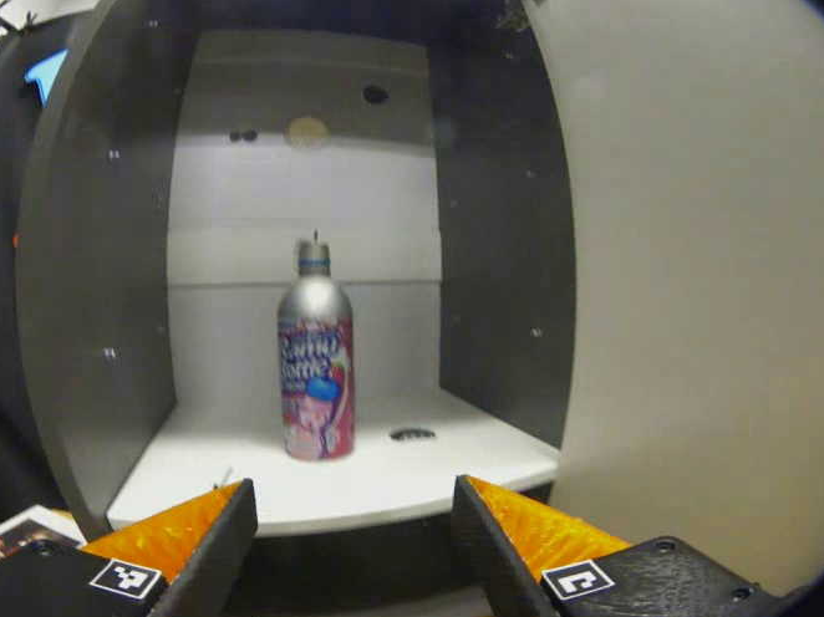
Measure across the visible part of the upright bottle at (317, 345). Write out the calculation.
True span ≈ 5.7 cm
Edges: (277, 347), (352, 345)
Apparent span = √((352 - 277)² + (347 - 345)²) = 75 px
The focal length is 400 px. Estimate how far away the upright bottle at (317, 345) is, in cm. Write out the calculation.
Distance from the camera = focal length · true span / apparent span = 400 · 5.7 / 75 = 30.4 cm
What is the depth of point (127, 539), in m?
0.083
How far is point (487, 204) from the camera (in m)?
0.391
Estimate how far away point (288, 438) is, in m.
0.306
